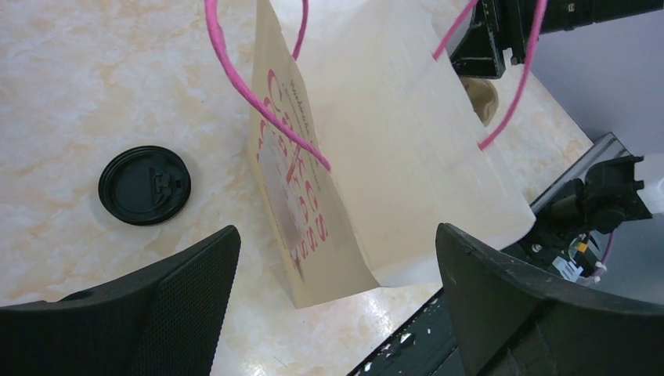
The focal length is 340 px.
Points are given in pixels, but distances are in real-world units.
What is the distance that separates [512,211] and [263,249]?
299 millimetres

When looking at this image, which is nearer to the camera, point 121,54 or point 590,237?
point 121,54

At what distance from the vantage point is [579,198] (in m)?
0.499

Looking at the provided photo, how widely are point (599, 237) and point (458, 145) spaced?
1.804 feet

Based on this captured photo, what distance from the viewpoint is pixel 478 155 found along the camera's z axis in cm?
21.9

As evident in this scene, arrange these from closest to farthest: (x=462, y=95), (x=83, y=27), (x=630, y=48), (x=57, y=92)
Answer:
1. (x=462, y=95)
2. (x=57, y=92)
3. (x=83, y=27)
4. (x=630, y=48)

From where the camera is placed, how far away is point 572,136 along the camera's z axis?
691 millimetres

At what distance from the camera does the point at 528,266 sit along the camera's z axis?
0.096 metres

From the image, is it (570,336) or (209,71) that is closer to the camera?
(570,336)

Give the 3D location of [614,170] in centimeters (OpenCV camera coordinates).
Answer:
(38.3, -2.5, 46.2)

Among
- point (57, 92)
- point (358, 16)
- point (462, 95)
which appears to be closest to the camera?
point (462, 95)

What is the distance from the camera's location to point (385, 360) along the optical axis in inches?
16.17

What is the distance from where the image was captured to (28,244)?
0.349m

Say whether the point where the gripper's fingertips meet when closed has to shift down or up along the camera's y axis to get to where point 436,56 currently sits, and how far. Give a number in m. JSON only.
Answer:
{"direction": "up", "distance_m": 0.113}

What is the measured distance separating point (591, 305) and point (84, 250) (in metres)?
0.441

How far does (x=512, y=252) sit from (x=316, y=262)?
0.392 metres

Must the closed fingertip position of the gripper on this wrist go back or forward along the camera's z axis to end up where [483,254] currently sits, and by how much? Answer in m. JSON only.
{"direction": "back", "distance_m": 0.043}

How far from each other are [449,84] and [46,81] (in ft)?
1.576

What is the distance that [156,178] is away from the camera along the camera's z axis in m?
0.388

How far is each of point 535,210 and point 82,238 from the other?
2.134 ft

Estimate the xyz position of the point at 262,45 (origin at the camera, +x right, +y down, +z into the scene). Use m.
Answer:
(-0.055, -0.104, 0.247)

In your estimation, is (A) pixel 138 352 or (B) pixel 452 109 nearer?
(A) pixel 138 352

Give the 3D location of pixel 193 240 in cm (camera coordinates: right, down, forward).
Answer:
(-17.0, 6.2, 39.8)

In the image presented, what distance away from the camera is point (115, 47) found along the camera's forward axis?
1.512ft

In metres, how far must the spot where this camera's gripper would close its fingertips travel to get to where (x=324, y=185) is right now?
0.051

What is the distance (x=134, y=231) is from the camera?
383mm

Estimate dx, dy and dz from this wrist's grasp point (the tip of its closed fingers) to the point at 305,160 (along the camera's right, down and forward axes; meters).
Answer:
(-0.021, -0.037, 0.073)
